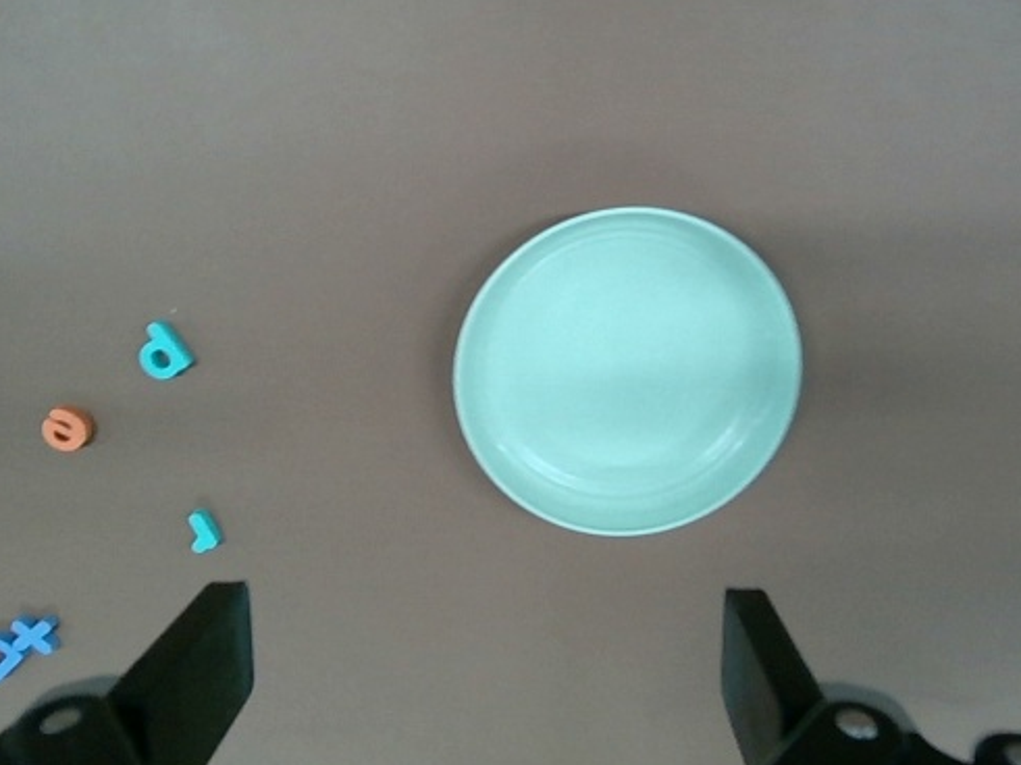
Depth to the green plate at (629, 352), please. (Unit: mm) Maybe 478 mm.
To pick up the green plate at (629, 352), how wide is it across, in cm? Looks like 20.0 cm.
